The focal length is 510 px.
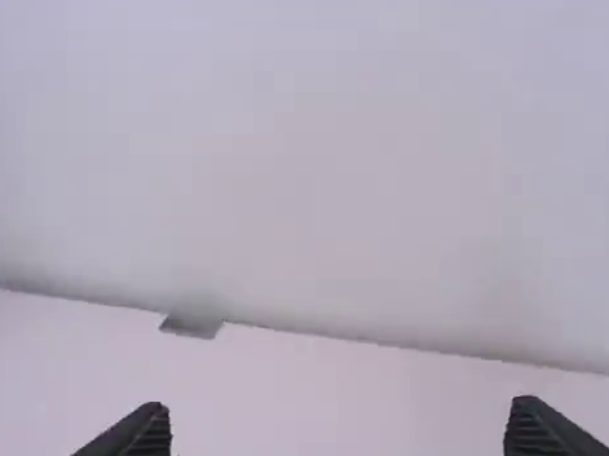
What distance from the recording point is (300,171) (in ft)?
1.669

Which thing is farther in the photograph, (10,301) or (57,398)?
(10,301)

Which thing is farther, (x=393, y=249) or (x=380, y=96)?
(x=393, y=249)

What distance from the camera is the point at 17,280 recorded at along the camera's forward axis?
2.166 ft

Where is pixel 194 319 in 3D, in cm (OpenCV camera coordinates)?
(-12.7, 10.7, 59.7)

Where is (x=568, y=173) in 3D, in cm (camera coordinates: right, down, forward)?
(24.3, -5.0, 45.1)

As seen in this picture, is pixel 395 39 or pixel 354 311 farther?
pixel 354 311

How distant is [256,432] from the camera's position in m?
0.457

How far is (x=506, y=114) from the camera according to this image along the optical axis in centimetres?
44.1

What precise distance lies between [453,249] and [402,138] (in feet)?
0.420

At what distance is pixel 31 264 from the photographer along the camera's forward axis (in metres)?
0.643

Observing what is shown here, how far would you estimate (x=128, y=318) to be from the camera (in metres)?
0.596

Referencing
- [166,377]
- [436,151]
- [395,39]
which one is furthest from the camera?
[166,377]

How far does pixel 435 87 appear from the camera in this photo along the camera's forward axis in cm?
44.5

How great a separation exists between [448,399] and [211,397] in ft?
0.765

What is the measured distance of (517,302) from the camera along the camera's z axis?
1.710 ft

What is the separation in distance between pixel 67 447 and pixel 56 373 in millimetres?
97

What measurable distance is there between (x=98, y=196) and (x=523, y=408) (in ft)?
1.846

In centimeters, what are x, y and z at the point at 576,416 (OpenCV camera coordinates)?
(26.7, 18.6, 47.4)

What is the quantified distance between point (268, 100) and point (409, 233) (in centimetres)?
19.1

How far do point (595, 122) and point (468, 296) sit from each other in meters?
0.211

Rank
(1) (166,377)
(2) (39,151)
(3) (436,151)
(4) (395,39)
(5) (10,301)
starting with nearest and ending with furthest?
1. (4) (395,39)
2. (3) (436,151)
3. (1) (166,377)
4. (2) (39,151)
5. (5) (10,301)

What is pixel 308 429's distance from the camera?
1.511 feet
